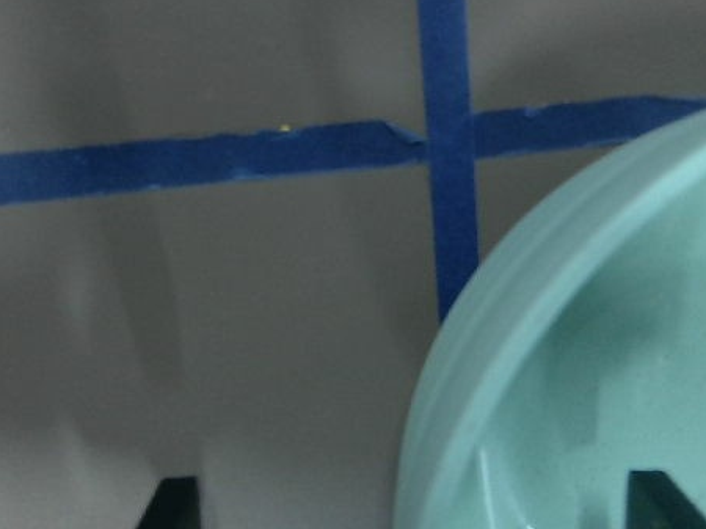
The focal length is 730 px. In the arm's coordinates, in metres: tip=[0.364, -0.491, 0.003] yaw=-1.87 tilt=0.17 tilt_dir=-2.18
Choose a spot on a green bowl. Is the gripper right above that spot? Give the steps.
Green bowl: pixel (656, 322)
Spot straight below the gripper: (394, 462)
Offset right in the image ≈ 0.061 m
Offset up in the image ≈ 0.033 m
Image right, in the arm's axes = (cos(yaw), sin(yaw)) = (cos(-1.87), sin(-1.87)) = (-0.295, -0.956)
Image up, in the arm's axes = (-sin(yaw), cos(yaw)) = (0.956, -0.295)
Move = offset right × image right + offset up × image up = 0.061 × (-0.295, -0.956) + 0.033 × (0.956, -0.295) = (0.014, -0.068) m
Target = tip + move = (0.364, -0.491) + (0.014, -0.068) = (0.378, -0.559) m
Length of the move = √(0.014² + (-0.068)²) = 0.069 m
Lined up (within 0.02 m)? 0.069 ≥ 0.02, so no
